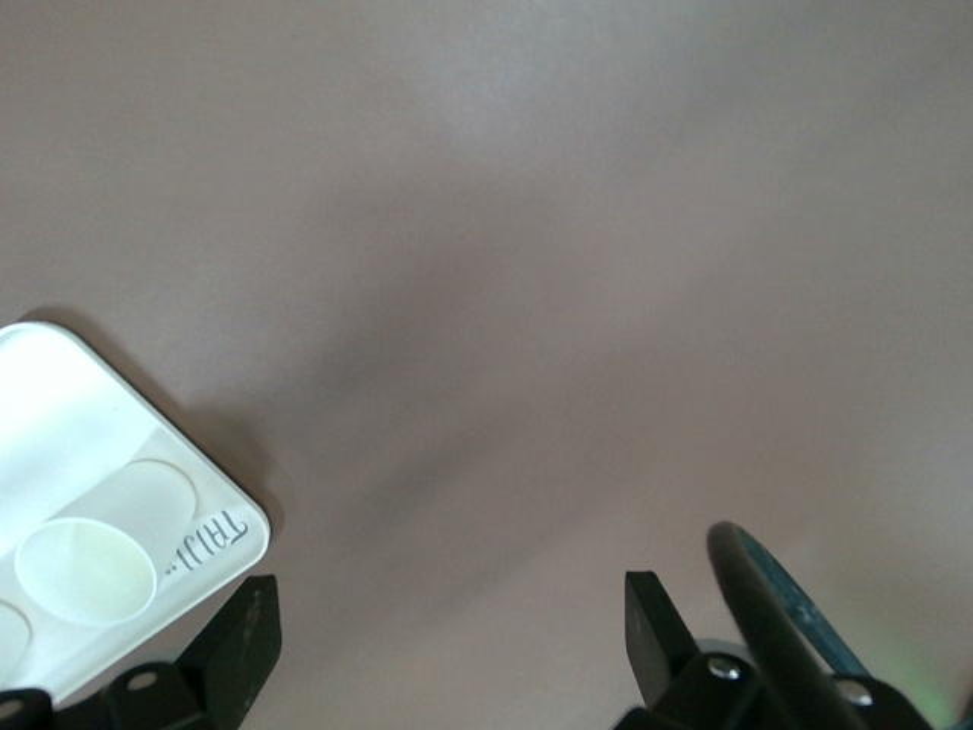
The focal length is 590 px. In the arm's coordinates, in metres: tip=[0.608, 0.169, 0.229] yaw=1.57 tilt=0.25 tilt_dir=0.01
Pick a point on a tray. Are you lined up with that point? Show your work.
Tray: at (60, 441)
Going straight down, the gripper lands at: (468, 333)
Offset right in the picture ~ -0.275 m
Offset up in the picture ~ -0.070 m
Picture right, in the arm's axes = (cos(yaw), sin(yaw)) = (cos(1.57), sin(1.57)) = (0.001, 1.000)
Picture up, in the arm's axes = (-sin(yaw), cos(yaw)) = (-1.000, 0.001)
Move = offset right * picture right + offset up * picture up = -0.275 * (0.001, 1.000) + (-0.070) * (-1.000, 0.001) = (0.070, -0.275) m
Target = tip + move = (0.608, 0.169) + (0.070, -0.275) = (0.678, -0.106) m
Length of the move = sqrt(0.070**2 + (-0.275)**2) = 0.284 m
Lined up (within 0.02 m)? 0.284 >= 0.02, so no
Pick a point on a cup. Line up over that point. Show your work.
Cup: at (82, 564)
Going straight down, the gripper lands at: (468, 333)
Offset right in the picture ~ -0.242 m
Offset up in the picture ~ -0.129 m
Picture right, in the arm's axes = (cos(yaw), sin(yaw)) = (cos(1.57), sin(1.57)) = (0.001, 1.000)
Picture up, in the arm's axes = (-sin(yaw), cos(yaw)) = (-1.000, 0.001)
Move = offset right * picture right + offset up * picture up = -0.242 * (0.001, 1.000) + (-0.129) * (-1.000, 0.001) = (0.129, -0.242) m
Target = tip + move = (0.608, 0.169) + (0.129, -0.242) = (0.737, -0.073) m
Length of the move = sqrt(0.129**2 + (-0.242)**2) = 0.274 m
Already lined up (within 0.02 m)? 0.274 >= 0.02, so no
